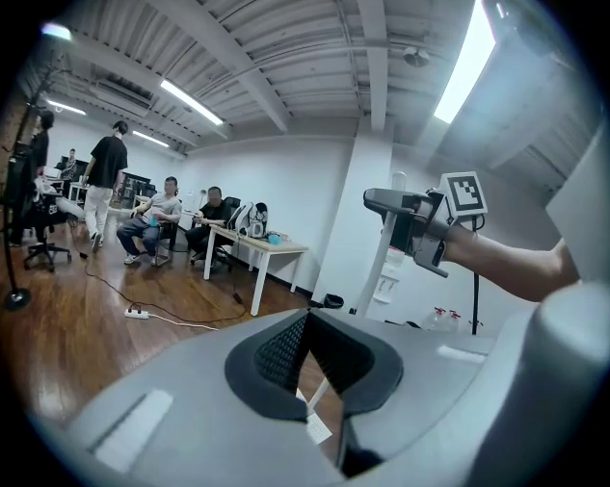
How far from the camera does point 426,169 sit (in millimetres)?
1552

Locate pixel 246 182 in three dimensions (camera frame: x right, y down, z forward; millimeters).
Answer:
(-1181, -1226, 2676)

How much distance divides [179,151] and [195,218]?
4.688 metres

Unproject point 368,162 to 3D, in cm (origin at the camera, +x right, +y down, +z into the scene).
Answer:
(85.1, -108.6, 170.3)

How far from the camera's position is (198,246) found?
5.820 ft

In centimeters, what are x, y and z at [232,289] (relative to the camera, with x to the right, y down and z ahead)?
(-94.7, 60.7, 176.6)

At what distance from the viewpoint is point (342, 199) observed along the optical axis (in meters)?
1.836

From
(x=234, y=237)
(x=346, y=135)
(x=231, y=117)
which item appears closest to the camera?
(x=234, y=237)

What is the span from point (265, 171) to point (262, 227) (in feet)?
4.858

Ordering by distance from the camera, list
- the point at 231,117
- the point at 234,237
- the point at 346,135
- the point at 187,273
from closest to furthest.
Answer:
the point at 234,237
the point at 187,273
the point at 346,135
the point at 231,117

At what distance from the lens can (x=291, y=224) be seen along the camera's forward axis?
2322 mm

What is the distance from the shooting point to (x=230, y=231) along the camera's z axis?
5.033ft

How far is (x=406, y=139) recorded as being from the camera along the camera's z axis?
5.296ft

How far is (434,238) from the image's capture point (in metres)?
0.173

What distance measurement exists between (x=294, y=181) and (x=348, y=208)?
1052 mm

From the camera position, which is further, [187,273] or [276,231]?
[276,231]

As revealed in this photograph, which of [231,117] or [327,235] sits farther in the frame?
[231,117]

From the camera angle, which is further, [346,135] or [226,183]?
[226,183]

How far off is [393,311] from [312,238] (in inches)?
61.93

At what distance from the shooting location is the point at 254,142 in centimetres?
262.2

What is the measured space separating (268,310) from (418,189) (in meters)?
2.473

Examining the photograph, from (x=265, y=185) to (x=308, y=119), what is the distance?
4.782 feet

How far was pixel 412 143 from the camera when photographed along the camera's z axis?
1.585m
